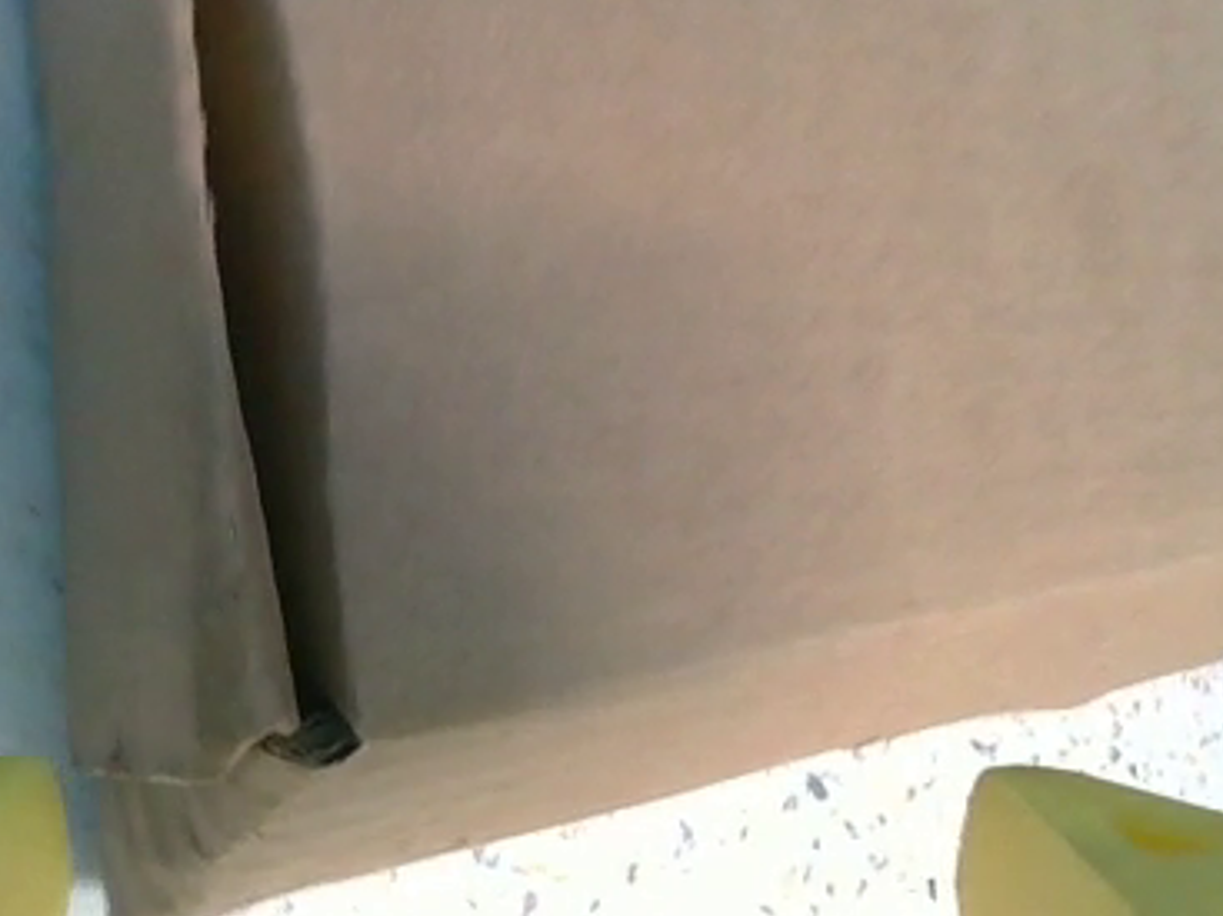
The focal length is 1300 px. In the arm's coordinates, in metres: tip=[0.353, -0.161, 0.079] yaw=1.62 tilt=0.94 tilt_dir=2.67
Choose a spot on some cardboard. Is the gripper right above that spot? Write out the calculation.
Cardboard: at (874, 231)
Where the gripper would land: (359, 818)
Error right in the image ≈ 0.057 m
Error up in the image ≈ 0.062 m
Image right, in the arm's axes = (cos(yaw), sin(yaw)) = (cos(1.62), sin(1.62)) = (-0.049, 0.999)
Image up, in the arm's axes = (-sin(yaw), cos(yaw)) = (-0.999, -0.049)
Move = error right * image right + error up * image up = 0.057 * (-0.049, 0.999) + 0.062 * (-0.999, -0.049) = (-0.065, 0.054) m
Goal = tip + move = (0.353, -0.161) + (-0.065, 0.054) = (0.288, -0.107) m
Distance to move = sqrt((-0.065)^2 + 0.054^2) = 0.085 m
Lined up (within 0.02 m)? 0.085 >= 0.02, so no
